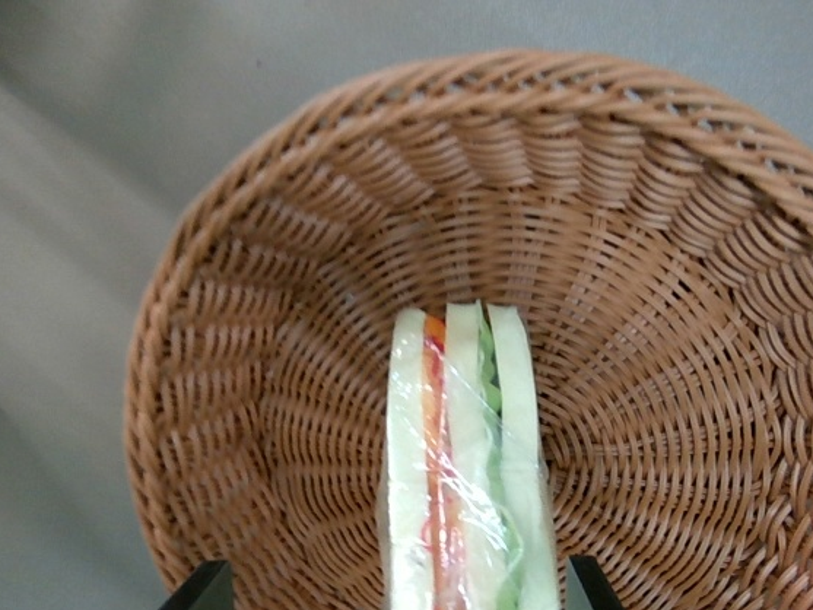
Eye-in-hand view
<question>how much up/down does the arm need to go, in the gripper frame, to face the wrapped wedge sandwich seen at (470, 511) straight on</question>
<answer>Looks like 0.4 centimetres up.</answer>
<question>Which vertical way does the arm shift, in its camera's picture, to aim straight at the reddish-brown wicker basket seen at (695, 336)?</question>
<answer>Up, in the camera frame.</answer>
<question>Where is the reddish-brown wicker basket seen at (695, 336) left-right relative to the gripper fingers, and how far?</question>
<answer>11.3 centimetres to the right, roughly.</answer>
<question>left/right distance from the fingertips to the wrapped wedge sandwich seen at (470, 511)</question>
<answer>I'd say 2.2 centimetres to the right.</answer>
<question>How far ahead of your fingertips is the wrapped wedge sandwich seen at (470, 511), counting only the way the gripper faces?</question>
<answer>1.1 centimetres along the approach axis.</answer>
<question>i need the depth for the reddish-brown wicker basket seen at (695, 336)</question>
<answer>It's roughly 22.1 centimetres from the lens.</answer>
